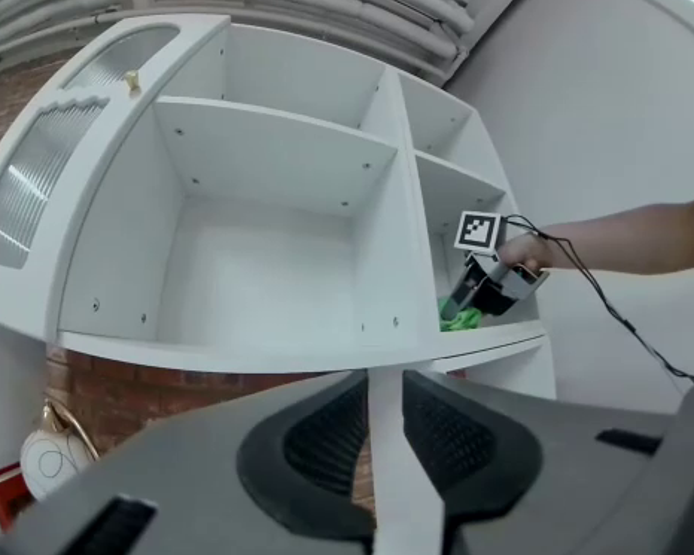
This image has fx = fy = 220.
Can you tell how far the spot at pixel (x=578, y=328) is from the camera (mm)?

Roughly 473 mm.

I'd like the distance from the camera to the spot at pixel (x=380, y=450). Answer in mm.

The camera is 402 mm from the spot at pixel (x=380, y=450).

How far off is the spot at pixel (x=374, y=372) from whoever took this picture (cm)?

Approximately 41.7 cm.

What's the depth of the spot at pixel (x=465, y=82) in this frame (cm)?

It's roughly 91.2 cm from the lens.

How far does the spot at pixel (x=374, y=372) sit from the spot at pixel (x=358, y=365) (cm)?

That's roughly 22.3 cm.

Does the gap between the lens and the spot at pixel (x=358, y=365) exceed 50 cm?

No.

